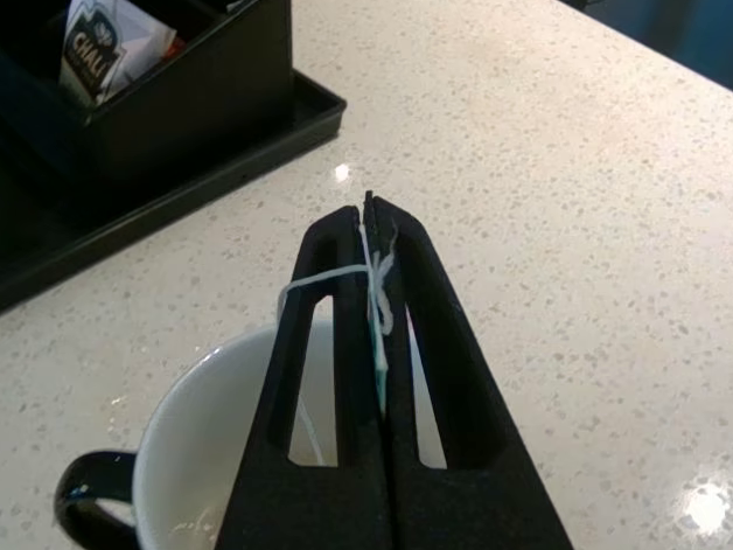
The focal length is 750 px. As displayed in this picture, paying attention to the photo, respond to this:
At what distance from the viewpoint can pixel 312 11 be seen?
513 mm

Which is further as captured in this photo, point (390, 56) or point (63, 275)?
point (390, 56)

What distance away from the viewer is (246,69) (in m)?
0.361

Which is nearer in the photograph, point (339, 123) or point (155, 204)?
point (155, 204)

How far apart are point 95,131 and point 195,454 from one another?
0.184 metres

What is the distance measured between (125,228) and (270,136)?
0.319 feet

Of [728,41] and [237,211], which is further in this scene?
[728,41]

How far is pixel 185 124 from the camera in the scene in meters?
0.354

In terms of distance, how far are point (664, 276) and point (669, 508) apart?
0.117 m

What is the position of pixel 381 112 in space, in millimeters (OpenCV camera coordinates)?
(7, -94, 436)

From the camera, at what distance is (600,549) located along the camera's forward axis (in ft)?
0.872

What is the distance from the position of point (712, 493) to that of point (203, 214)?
249 millimetres

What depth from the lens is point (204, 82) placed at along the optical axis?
34.7cm

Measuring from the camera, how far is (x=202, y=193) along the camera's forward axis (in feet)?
1.205

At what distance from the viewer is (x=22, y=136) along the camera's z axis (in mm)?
392

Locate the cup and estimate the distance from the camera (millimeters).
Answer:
(207, 441), 194 millimeters

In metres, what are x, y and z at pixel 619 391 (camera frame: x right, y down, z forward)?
(0.100, 0.046, 0.311)

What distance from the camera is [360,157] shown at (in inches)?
16.00
